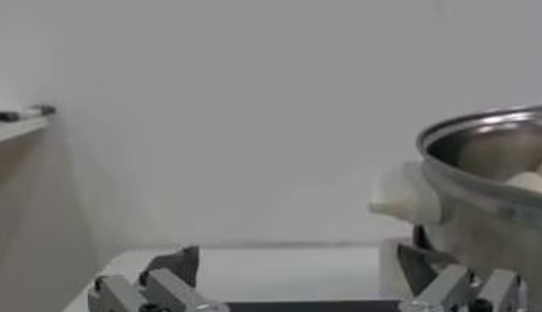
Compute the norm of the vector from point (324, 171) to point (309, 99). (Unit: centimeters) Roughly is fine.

Around 10 cm.

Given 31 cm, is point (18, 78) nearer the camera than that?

No

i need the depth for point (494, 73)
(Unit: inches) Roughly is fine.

Roughly 25 in.

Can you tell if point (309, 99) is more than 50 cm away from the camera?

Yes

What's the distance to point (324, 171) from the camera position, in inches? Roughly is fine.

Maybe 27 in.

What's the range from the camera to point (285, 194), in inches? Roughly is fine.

Around 28 in.

